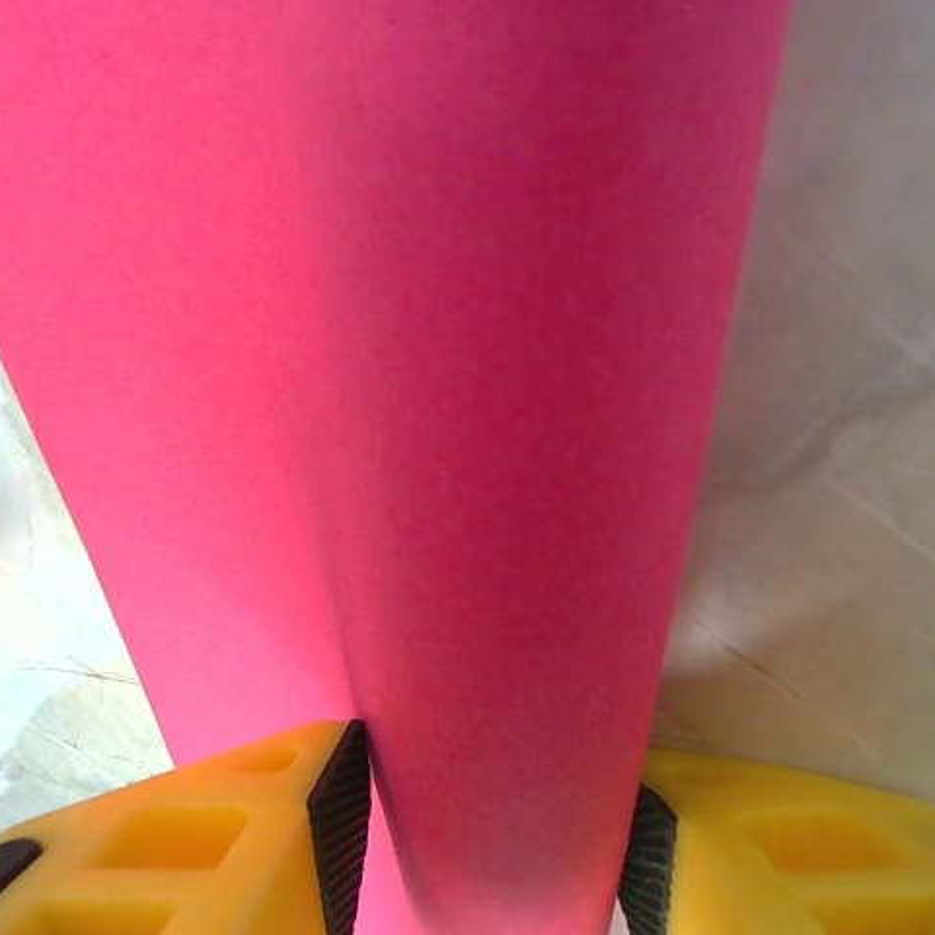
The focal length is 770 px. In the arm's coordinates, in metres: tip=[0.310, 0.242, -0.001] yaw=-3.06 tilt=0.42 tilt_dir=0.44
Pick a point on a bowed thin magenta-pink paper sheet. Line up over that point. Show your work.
Bowed thin magenta-pink paper sheet: pixel (413, 388)
Going straight down, the gripper lands at: (496, 758)
Offset right in the picture ≈ -0.002 m
Offset up in the picture ≈ 0.056 m
Picture right, in the arm's axes = (cos(yaw), sin(yaw)) = (cos(-3.06), sin(-3.06)) = (-0.997, -0.082)
Picture up, in the arm's axes = (-sin(yaw), cos(yaw)) = (0.082, -0.997)
Move = offset right × picture right + offset up × picture up = -0.002 × (-0.997, -0.082) + 0.056 × (0.082, -0.997) = (0.007, -0.056) m
Goal = tip + move = (0.310, 0.242) + (0.007, -0.056) = (0.317, 0.186) m
Length of the move = √(0.007² + (-0.056)²) = 0.056 m
Lined up before moving (within 0.02 m)? 0.056 ≥ 0.02, so no
